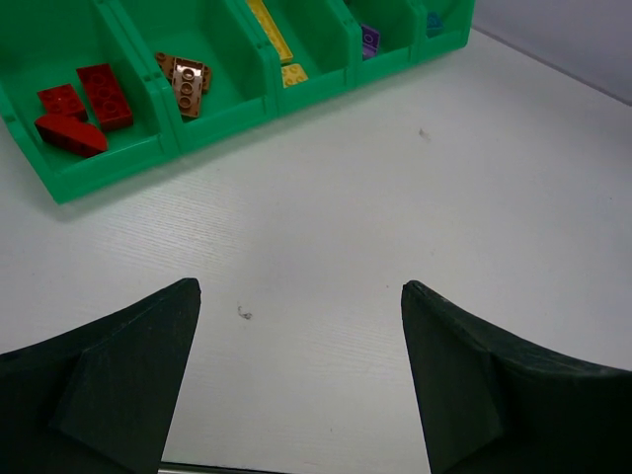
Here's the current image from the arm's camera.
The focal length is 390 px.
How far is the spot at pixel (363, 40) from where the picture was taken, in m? approx. 0.521 meters
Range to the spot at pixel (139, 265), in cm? approx. 36.8 centimeters
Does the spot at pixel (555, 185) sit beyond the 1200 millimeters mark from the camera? no
